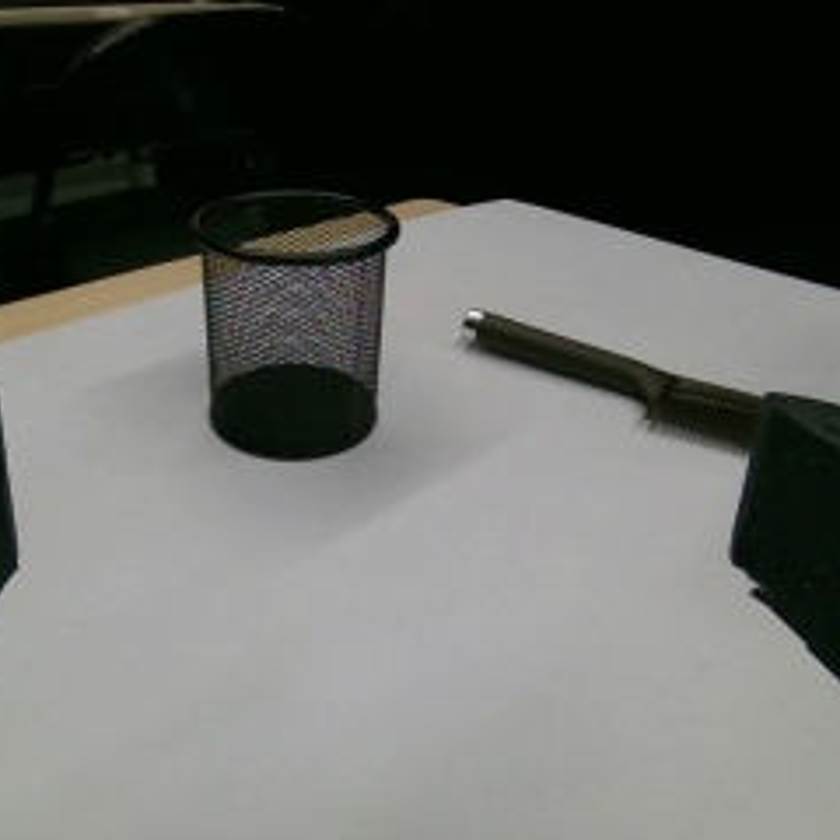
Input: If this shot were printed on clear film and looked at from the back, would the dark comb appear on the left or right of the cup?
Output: left
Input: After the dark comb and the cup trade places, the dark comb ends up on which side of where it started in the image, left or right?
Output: left
